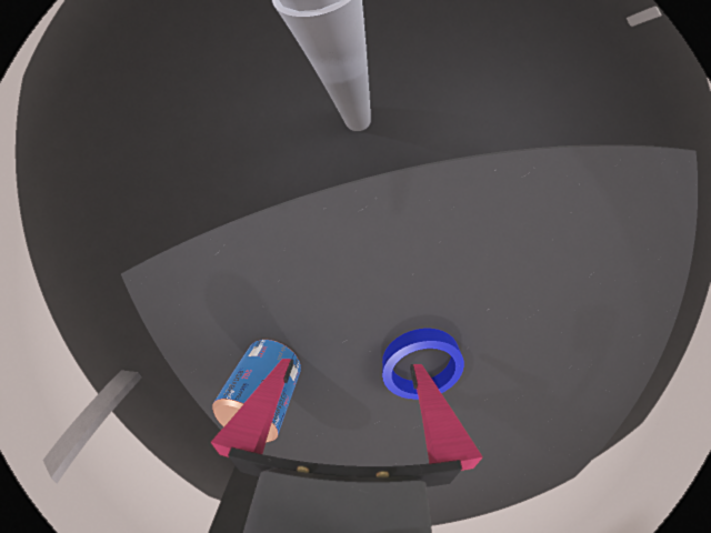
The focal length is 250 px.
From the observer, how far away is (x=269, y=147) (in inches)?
31.62

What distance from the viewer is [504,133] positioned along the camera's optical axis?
716 mm

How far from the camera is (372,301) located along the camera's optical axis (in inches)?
10.22

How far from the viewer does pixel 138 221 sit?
0.941 m

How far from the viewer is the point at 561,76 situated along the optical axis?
1.872 feet

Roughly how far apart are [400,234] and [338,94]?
0.352 m

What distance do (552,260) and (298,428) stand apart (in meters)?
0.454

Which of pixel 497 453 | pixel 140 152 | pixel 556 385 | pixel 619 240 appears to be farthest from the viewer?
pixel 140 152

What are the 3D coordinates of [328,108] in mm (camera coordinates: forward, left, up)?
(744, 95, 553)

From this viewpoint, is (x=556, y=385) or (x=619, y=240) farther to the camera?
(x=556, y=385)

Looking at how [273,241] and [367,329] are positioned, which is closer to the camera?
[273,241]

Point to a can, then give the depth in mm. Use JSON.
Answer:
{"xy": [252, 376], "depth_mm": 223}

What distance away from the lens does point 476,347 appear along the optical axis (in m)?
0.273

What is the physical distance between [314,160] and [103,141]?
1.390 meters

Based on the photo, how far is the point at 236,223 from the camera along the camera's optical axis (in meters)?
0.240

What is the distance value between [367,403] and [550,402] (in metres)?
0.352

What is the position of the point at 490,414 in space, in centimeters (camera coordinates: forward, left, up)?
(32.2, -22.6, -24.8)

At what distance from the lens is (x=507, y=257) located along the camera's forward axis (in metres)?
0.231
